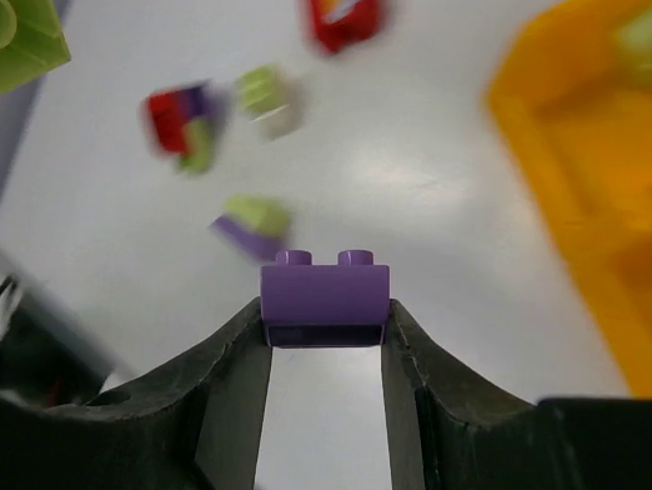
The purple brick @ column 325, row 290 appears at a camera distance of 4.8 inches.
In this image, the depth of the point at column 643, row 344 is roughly 9.9 inches.
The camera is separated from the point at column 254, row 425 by 4.6 inches.
